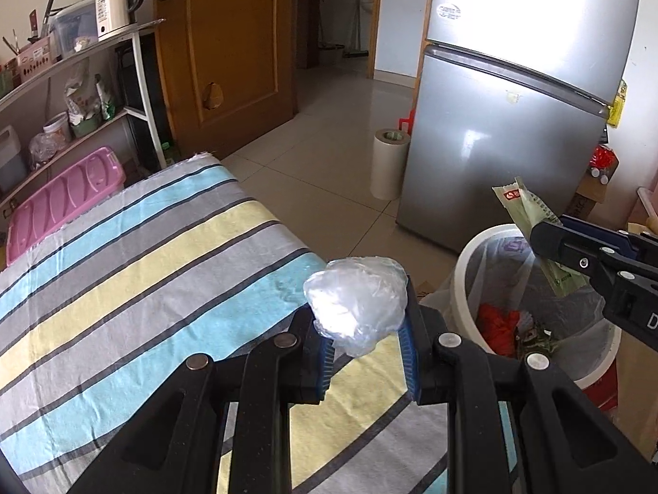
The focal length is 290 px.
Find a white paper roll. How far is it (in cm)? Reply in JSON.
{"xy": [389, 165], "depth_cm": 104.5}
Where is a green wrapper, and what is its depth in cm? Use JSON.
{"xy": [532, 208], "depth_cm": 14.9}
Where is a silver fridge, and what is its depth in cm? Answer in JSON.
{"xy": [516, 113], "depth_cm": 60.1}
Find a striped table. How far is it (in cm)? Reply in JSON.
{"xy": [134, 280], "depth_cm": 21.1}
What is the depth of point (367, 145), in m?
1.503
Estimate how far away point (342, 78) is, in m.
2.456
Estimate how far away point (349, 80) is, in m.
2.425
